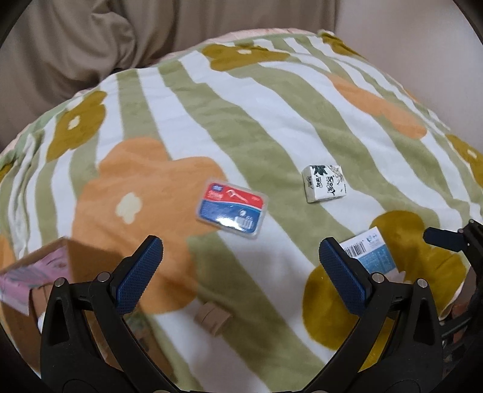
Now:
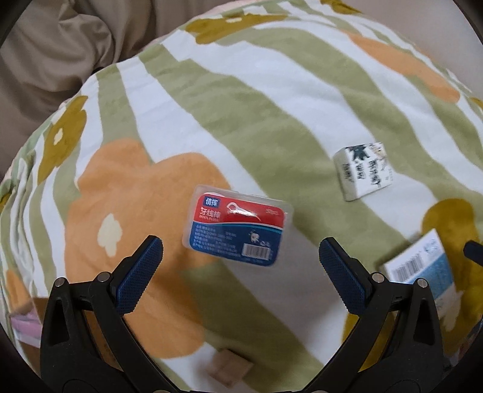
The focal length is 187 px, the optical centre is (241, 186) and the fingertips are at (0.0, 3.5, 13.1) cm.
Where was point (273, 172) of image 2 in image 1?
[259, 176]
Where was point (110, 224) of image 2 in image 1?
[130, 199]
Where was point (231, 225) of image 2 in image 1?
[228, 203]
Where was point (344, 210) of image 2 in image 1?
[306, 209]
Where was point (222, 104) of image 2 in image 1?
[229, 126]
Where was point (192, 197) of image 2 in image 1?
[203, 184]
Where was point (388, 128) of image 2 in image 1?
[350, 155]
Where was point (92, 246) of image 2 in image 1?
[108, 216]
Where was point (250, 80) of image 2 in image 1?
[251, 112]
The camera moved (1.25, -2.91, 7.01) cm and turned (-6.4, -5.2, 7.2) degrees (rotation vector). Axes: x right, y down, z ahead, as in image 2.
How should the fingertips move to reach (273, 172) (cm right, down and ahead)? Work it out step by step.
In image 1: (259, 176)
Lens distortion: small
Without the rotation = (259, 176) rotated by (6.4, 5.2, -7.2) degrees = (274, 151)
Shift in y = 151 − 172 = -21 px
Pixels from centre = 151 − 186 = -35 px
Depth = (focal length × move down − pixels from centre × move ahead) / shift = (187 × (-2.91) − (-35) × 7.01) / (-21) = (-544.17 − (-245.35)) / (-21) = -298.82 / (-21) = 14.2 cm
Right of the camera = (x − centre x) × depth / focal length = (273 − 241) × 14.2 / 187 = 2.4 cm
Down from the camera = (y − centre y) × depth / focal length = (172 − 186) × 14.2 / 187 = -1.1 cm
Offset = (right, down, depth) − fingertips = (2.4, -1.1, 14.2) − (0.0, 3.5, 13.1) = (2.4, -4.6, 1.1) cm
Between the fingers? no
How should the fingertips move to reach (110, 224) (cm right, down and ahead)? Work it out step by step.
In image 1: (130, 199)
Lens distortion: too large to triangulate
Depth ≈ 15.9 cm
Right of the camera ≈ -13.8 cm
Down from the camera ≈ 4.0 cm
Offset = (right, down, depth) − fingertips = (-13.8, 4.0, 15.9) − (0.0, 3.5, 13.1) = (-13.8, 0.5, 2.8) cm
Between the fingers? no
